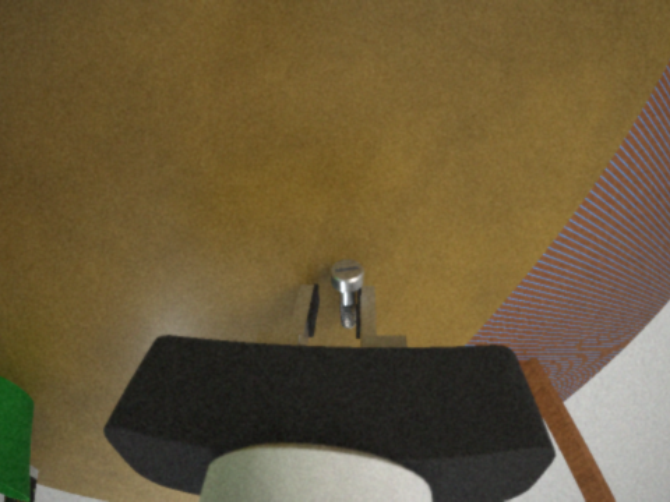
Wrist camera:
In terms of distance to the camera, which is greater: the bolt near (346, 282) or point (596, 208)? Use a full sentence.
Depth comparison of the bolt near (346, 282) and point (596, 208): the farther is point (596, 208).
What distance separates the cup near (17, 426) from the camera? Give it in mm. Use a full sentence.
The z-distance from the camera to the cup near (17, 426) is 170 millimetres.
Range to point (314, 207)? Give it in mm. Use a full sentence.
The z-distance from the camera to point (314, 207) is 144 millimetres.
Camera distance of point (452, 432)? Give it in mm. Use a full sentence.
Judging by eye, point (452, 432) is 78 millimetres from the camera.
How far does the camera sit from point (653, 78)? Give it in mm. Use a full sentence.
The distance between the camera and point (653, 78) comes out to 119 millimetres.
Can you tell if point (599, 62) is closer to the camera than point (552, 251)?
yep
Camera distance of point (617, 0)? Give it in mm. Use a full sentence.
The depth of point (617, 0) is 94 millimetres.
